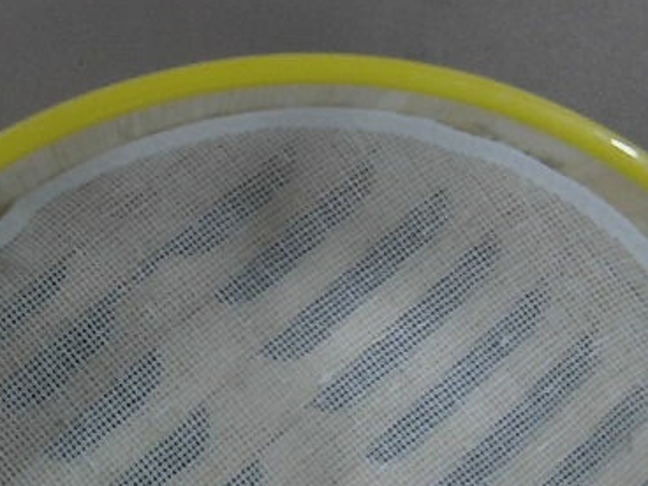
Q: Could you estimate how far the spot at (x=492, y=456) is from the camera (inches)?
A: 7.0 inches
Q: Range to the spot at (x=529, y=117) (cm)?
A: 15.8 centimetres
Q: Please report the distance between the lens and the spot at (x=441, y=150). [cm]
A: 17.1 centimetres
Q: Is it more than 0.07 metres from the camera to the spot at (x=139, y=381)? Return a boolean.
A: true
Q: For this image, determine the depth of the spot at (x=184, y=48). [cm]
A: 21.3 centimetres
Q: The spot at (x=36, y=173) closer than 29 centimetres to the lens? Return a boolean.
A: true
